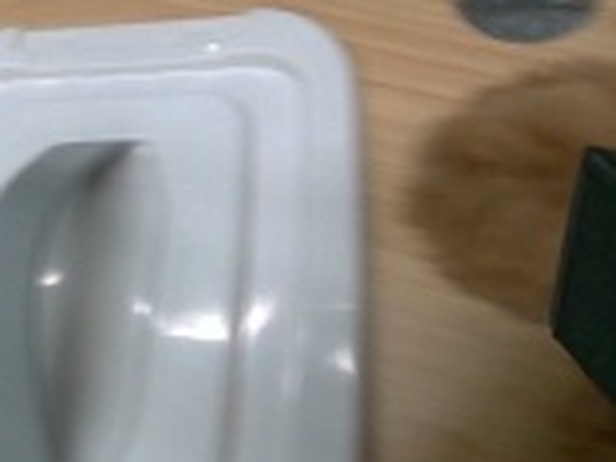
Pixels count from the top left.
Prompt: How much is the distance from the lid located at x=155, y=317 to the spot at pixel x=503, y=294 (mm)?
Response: Approximately 102 millimeters.

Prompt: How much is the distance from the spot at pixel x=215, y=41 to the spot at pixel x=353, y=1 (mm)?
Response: Approximately 54 millimeters.

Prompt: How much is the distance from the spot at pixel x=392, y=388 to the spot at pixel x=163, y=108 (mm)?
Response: Approximately 130 millimeters.

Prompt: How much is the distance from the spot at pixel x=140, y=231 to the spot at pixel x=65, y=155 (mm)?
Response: Approximately 36 millimeters.

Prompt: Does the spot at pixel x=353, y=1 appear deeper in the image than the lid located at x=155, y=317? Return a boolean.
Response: True

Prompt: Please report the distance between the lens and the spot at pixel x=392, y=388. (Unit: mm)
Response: Approximately 251 millimeters.

